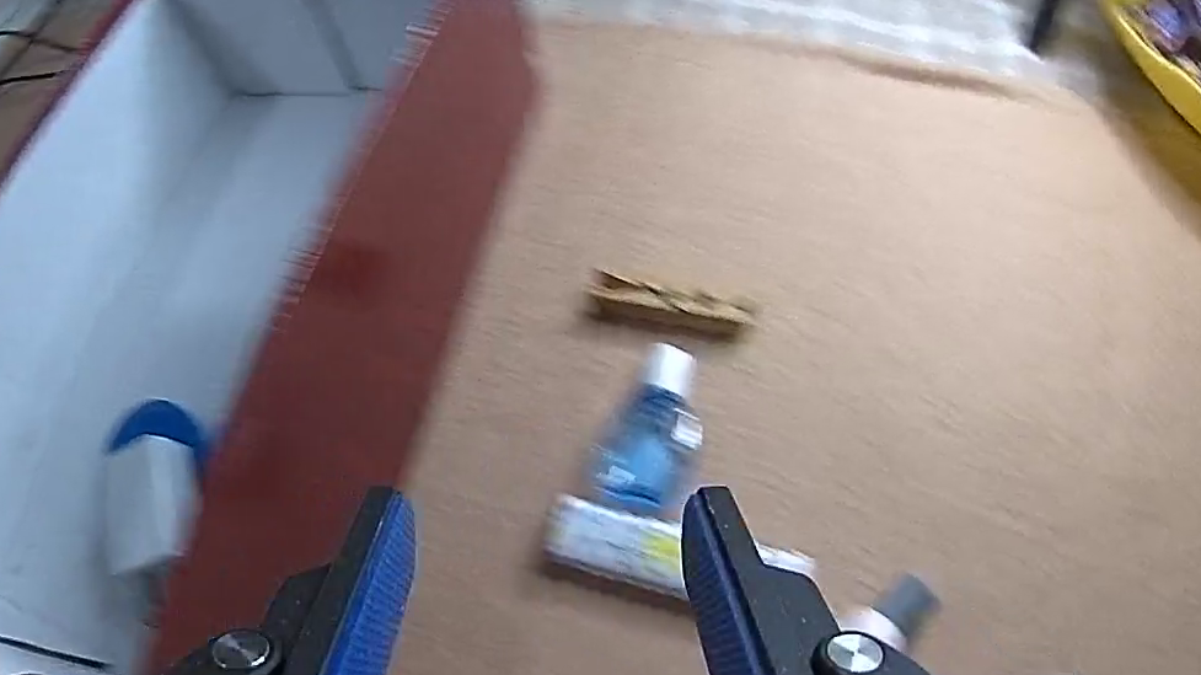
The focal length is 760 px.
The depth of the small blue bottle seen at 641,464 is 9.6 in.
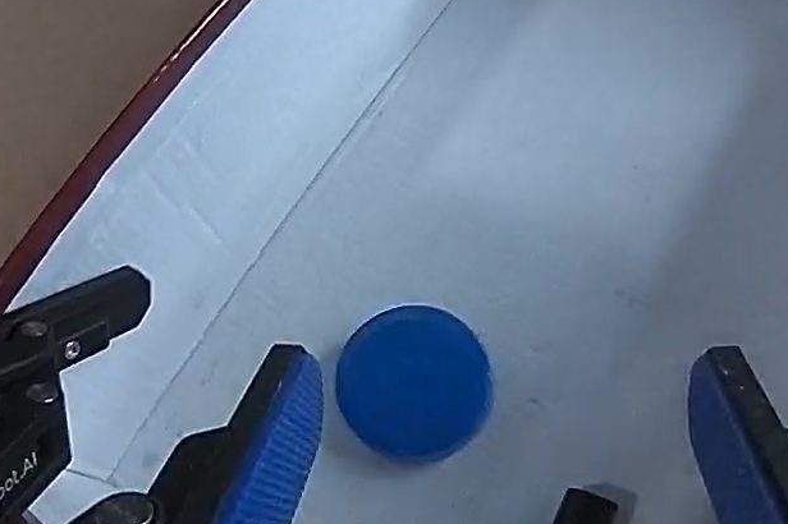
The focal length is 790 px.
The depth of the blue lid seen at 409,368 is 9.2 in.
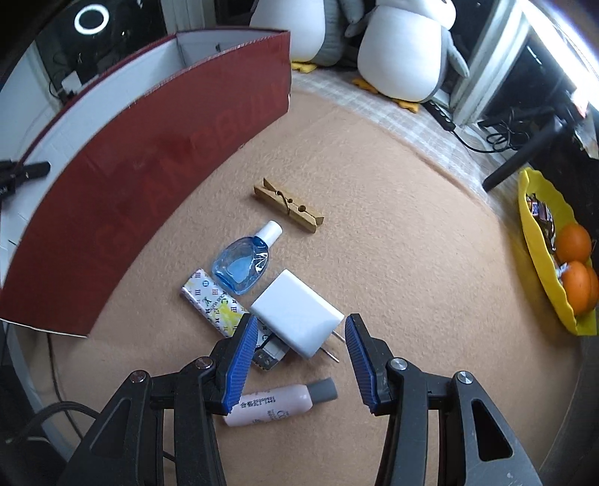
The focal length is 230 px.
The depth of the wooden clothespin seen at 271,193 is 6.7 in.
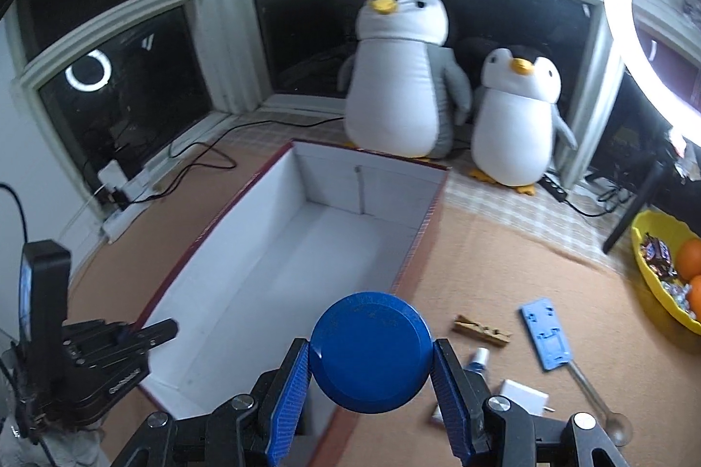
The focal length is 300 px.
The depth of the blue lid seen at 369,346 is 4.4 in.
